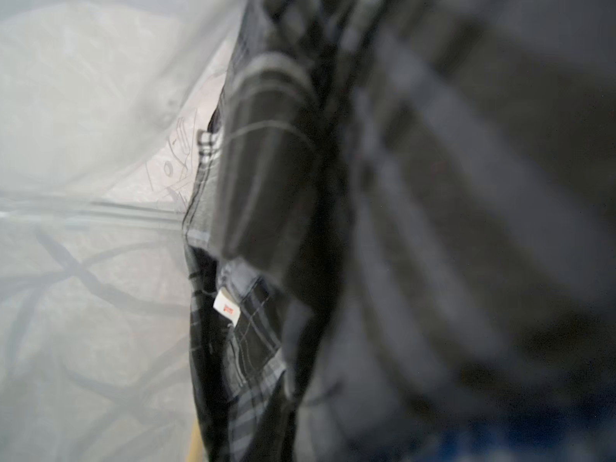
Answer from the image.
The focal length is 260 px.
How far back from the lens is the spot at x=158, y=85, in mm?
275 millimeters
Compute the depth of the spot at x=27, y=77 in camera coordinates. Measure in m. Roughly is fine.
0.26 meters
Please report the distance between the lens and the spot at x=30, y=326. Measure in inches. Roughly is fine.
17 inches
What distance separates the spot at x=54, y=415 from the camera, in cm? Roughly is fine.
41 centimeters
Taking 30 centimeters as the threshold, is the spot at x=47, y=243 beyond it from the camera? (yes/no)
yes
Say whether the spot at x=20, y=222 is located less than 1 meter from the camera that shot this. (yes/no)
yes
